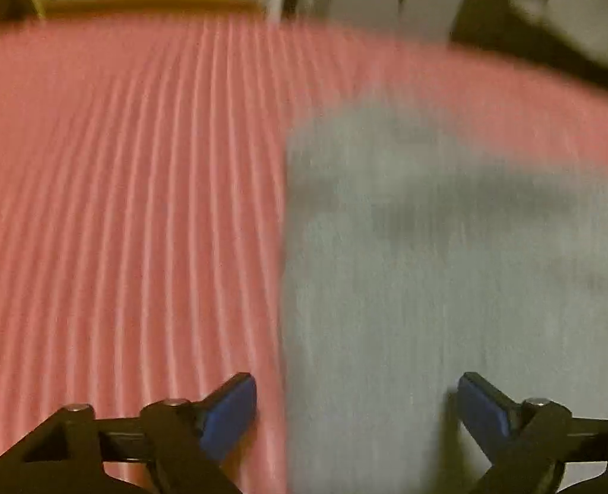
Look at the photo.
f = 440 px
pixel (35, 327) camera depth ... 0.19 m
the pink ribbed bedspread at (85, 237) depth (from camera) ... 0.23 m
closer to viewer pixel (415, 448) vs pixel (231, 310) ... pixel (415, 448)
